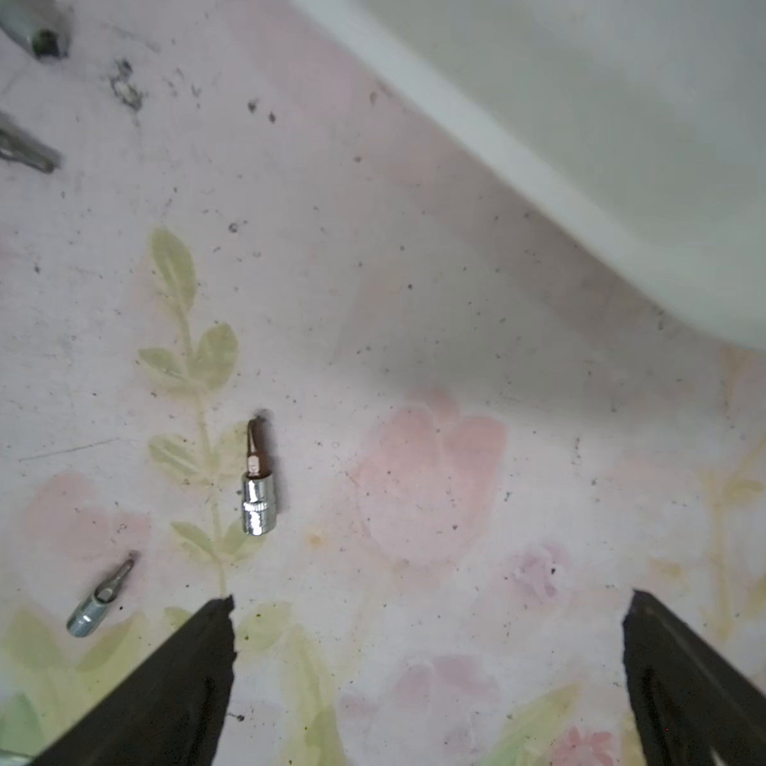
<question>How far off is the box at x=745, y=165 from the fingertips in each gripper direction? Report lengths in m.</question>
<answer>It needs 0.095 m to the right, 0.082 m up and 0.079 m forward.</answer>
